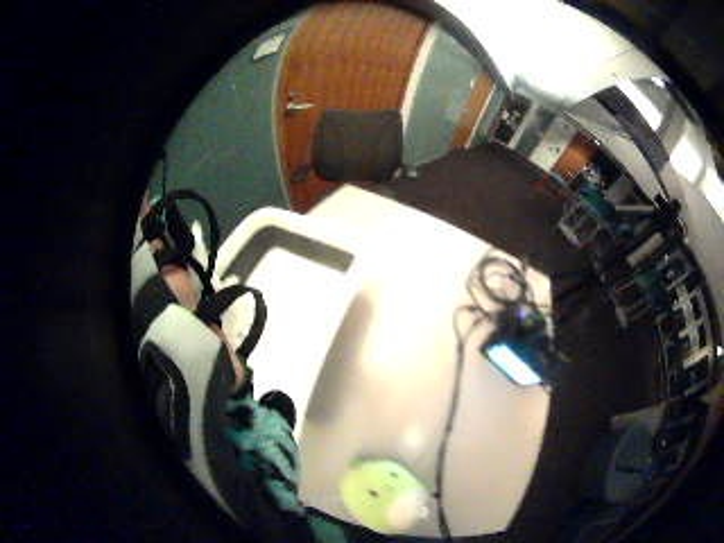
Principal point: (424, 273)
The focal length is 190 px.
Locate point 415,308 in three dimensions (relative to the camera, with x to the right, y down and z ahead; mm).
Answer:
(-19, 71, 370)

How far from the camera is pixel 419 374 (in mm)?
297

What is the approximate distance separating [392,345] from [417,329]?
5.7 cm

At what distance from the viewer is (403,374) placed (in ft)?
0.961

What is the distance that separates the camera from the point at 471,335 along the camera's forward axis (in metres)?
0.354

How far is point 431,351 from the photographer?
0.324m

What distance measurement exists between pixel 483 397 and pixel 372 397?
0.660 ft

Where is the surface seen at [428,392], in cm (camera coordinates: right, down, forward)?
(0.7, 20.6, 27.9)

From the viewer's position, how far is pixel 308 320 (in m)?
0.226

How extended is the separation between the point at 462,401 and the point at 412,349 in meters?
0.136

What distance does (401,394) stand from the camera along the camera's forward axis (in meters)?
0.272

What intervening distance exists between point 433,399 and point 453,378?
0.054 metres

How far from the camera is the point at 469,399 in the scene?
0.282 metres

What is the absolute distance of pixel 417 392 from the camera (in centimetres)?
27.7

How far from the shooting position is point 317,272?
0.849 ft

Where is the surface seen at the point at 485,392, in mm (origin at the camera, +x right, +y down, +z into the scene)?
(115, 225, 293)

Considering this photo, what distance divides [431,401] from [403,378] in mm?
63

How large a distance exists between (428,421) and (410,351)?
0.134m
